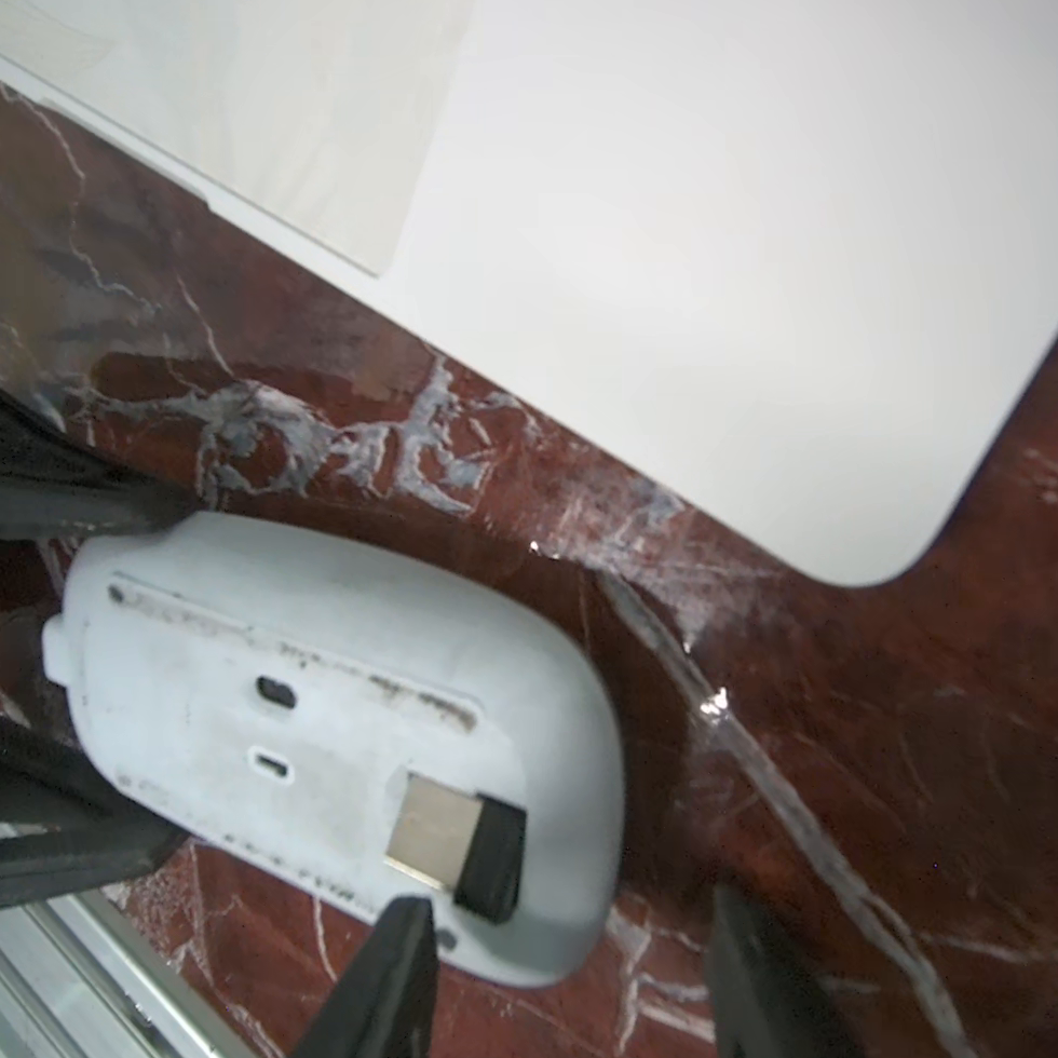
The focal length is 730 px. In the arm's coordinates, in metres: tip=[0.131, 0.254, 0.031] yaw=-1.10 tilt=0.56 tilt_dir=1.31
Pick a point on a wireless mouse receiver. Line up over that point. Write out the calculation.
Wireless mouse receiver: at (453, 836)
Going straight down, the gripper lands at: (588, 916)
Error right in the image: about -0.018 m
Error up in the image: about 0.010 m
Image right, in the arm's axes = (cos(yaw), sin(yaw)) = (cos(-1.10), sin(-1.10)) = (0.454, -0.891)
Image up, in the arm's axes = (-sin(yaw), cos(yaw)) = (0.891, 0.454)
Move = error right * image right + error up * image up = -0.018 * (0.454, -0.891) + 0.010 * (0.891, 0.454) = (0.001, 0.021) m
Target = tip + move = (0.131, 0.254) + (0.001, 0.021) = (0.132, 0.275) m
Length of the move = sqrt(0.001^2 + 0.021^2) = 0.021 m
Lined up already (within 0.02 m)? 0.021 >= 0.02, so no
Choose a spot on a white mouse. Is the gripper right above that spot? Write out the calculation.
White mouse: at (337, 722)
Going straight down, the gripper lands at: (588, 916)
Error right in the image: about -0.038 m
Error up in the image: about 0.023 m
Image right, in the arm's axes = (cos(yaw), sin(yaw)) = (cos(-1.10), sin(-1.10)) = (0.454, -0.891)
Image up, in the arm's axes = (-sin(yaw), cos(yaw)) = (0.891, 0.454)
Move = error right * image right + error up * image up = -0.038 * (0.454, -0.891) + 0.023 * (0.891, 0.454) = (0.003, 0.044) m
Target = tip + move = (0.131, 0.254) + (0.003, 0.044) = (0.134, 0.298) m
Length of the move = sqrt(0.003^2 + 0.044^2) = 0.044 m
Lined up (within 0.02 m)? 0.044 >= 0.02, so no
